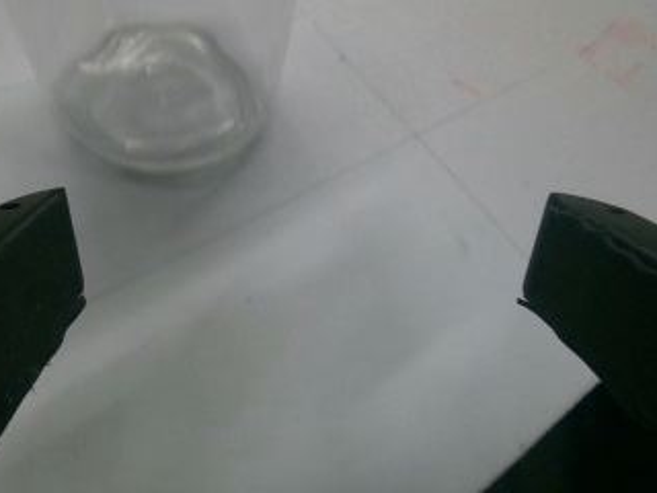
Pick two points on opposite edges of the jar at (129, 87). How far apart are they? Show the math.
Physical span ≈ 9.1 cm
Endpoints: (44, 87), (278, 87)
Span in the image = 278 - 44 = 234 px
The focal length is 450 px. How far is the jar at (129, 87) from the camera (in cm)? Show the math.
Distance = focal length * physical span / span in the image = 450 * 9.1 / 234 = 17.5 cm
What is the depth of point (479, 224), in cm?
16.6
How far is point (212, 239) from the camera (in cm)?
14.9
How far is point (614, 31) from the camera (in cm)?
23.1
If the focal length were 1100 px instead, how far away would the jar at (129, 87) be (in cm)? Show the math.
Distance = focal length * physical span / span in the image = 1100 * 9.1 / 234 = 42.8 cm
